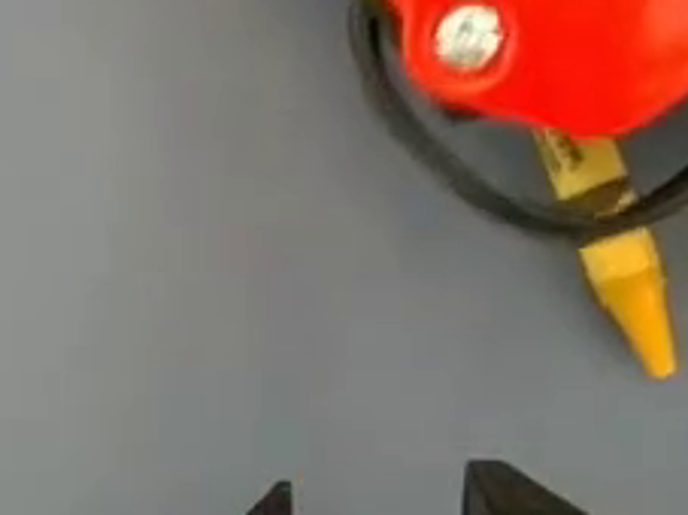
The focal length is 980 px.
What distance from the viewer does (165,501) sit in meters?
0.12

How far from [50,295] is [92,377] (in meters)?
0.01

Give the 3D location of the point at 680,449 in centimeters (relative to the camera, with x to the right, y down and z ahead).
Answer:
(4.2, 2.5, 12.6)

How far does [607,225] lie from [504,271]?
19mm

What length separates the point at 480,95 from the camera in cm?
10.2

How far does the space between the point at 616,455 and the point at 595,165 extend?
37 millimetres

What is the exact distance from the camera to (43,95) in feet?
0.42

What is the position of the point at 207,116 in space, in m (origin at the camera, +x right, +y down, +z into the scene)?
(-0.018, -0.018, 0.128)

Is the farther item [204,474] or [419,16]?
[204,474]

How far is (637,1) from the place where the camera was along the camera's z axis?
0.323 feet

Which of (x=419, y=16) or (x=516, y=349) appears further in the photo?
(x=516, y=349)

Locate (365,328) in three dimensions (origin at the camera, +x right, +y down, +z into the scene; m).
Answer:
(0.002, 0.009, 0.126)

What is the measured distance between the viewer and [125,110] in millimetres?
127

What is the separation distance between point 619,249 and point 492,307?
0.02 metres

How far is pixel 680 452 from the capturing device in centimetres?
12.6

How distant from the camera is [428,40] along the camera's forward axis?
102 mm

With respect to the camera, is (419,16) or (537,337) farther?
(537,337)

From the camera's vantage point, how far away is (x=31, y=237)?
0.408 feet

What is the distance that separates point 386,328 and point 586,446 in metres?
0.03

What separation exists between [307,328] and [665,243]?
47 millimetres

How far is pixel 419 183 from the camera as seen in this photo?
0.421 ft
